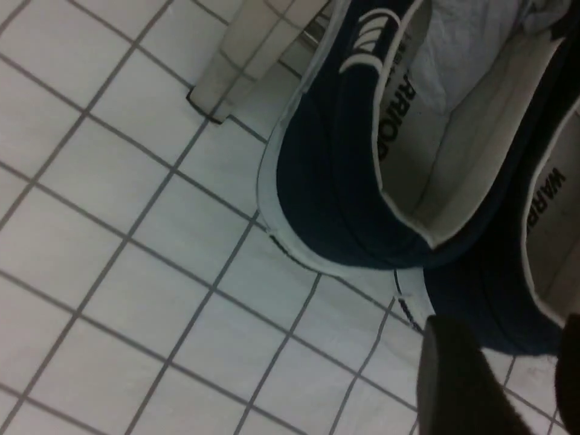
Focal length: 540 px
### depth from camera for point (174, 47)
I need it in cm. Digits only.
28.3

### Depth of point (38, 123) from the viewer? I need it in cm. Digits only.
25.8

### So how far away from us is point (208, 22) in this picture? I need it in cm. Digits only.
29.0

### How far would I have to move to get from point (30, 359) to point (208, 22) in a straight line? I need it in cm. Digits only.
18.7

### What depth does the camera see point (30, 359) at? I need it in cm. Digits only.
24.9

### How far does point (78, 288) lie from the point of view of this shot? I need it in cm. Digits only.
25.8

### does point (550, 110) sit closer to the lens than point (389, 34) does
no

